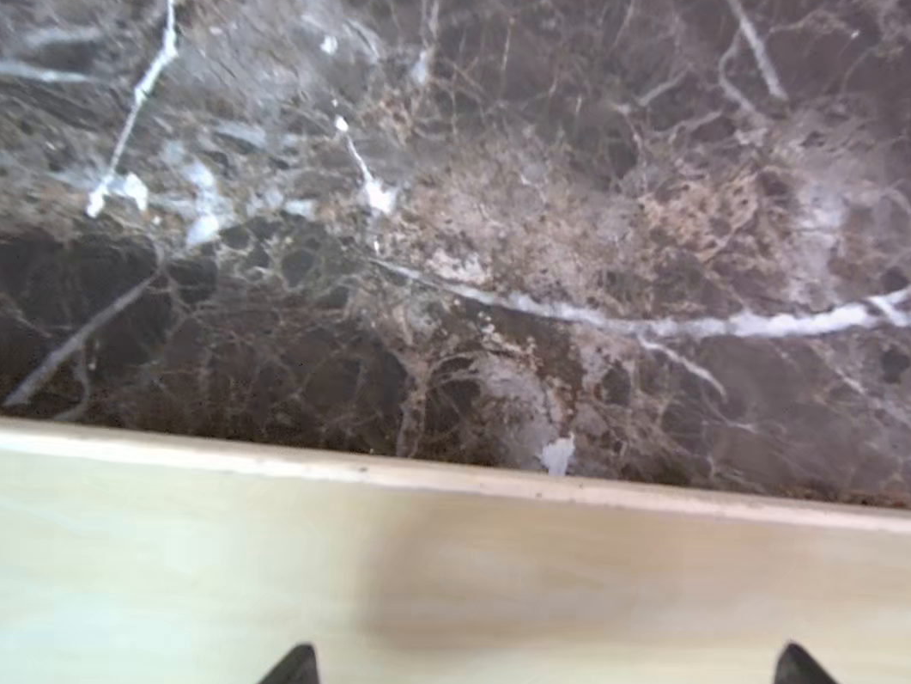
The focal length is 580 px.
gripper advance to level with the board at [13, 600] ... 2.6 cm
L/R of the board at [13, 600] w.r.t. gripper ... left
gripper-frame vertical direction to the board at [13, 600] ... down
